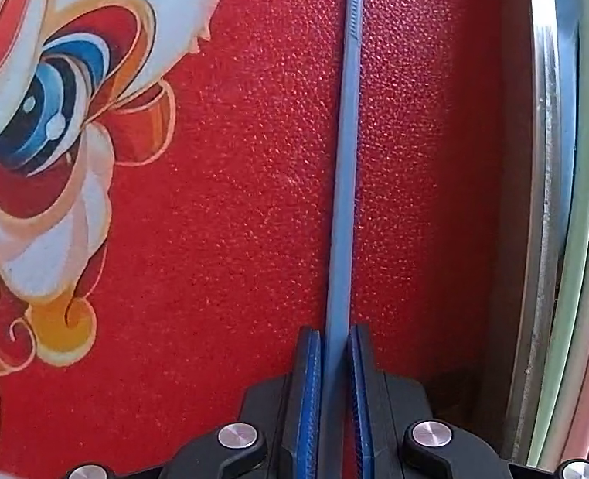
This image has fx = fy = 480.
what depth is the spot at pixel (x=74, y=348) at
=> 13.4 cm
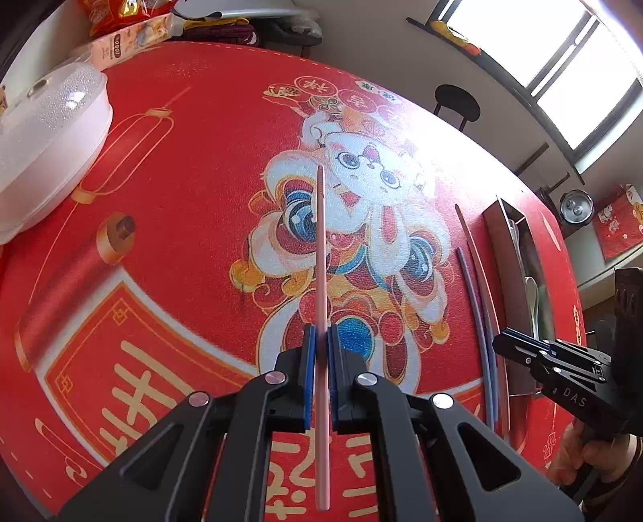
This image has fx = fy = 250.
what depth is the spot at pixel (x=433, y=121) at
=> 41.9 cm
